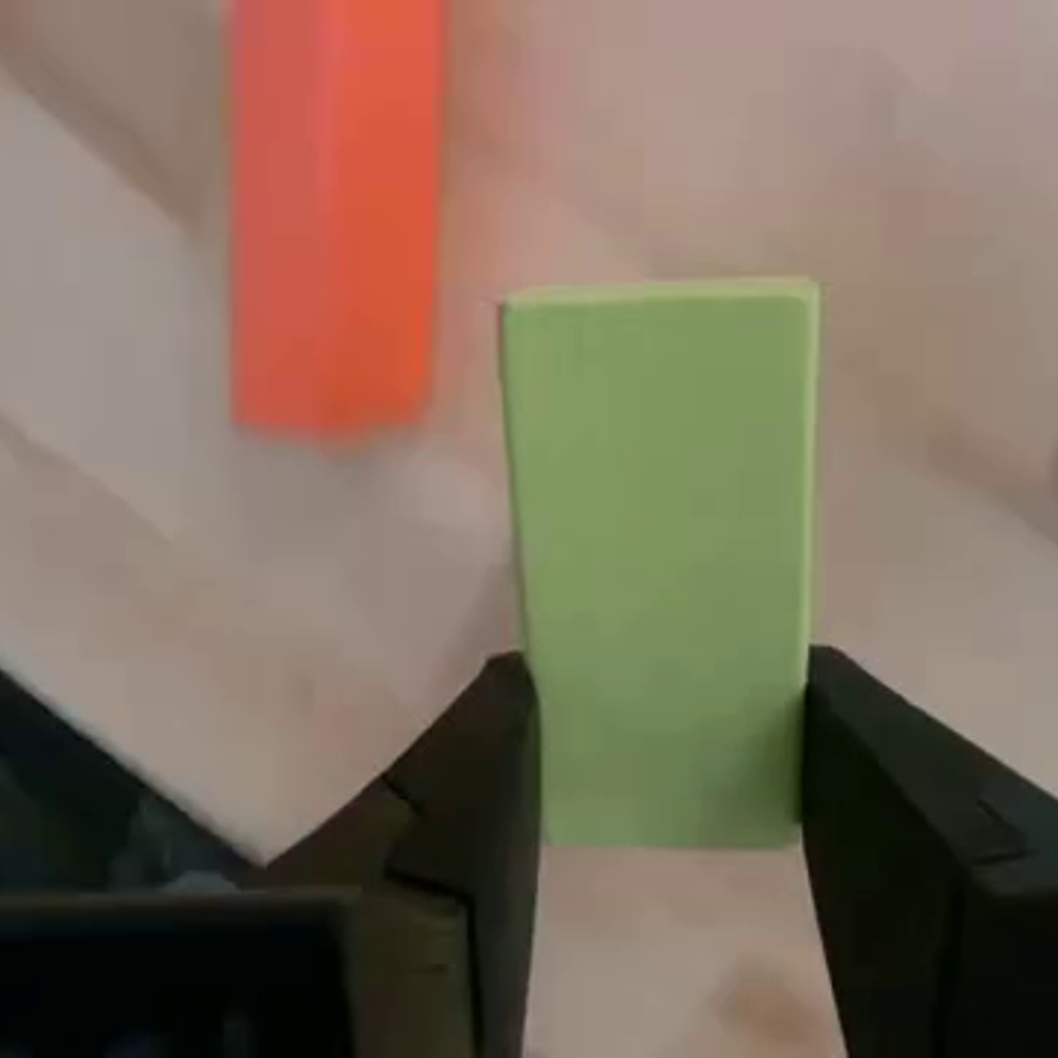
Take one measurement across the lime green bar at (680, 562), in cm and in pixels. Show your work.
Real size ≈ 2.7 cm
Opposite edges: (521, 562), (809, 562)
Apparent size = 809 - 521 = 288 px
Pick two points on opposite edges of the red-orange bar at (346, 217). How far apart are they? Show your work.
Real size ≈ 2.8 cm
Opposite edges: (233, 217), (436, 217)
Apparent size = 436 - 233 = 203 px
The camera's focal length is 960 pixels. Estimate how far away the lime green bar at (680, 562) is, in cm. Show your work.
Distance = focal length × real size / apparent size = 960 × 2.7 / 288 = 9.0 cm
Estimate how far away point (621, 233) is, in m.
0.134
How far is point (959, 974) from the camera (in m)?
0.066
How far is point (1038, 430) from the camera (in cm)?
12.4
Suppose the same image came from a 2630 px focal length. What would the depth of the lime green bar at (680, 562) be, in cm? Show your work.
Distance = focal length × real size / apparent size = 2630 × 2.7 / 288 = 24.7 cm
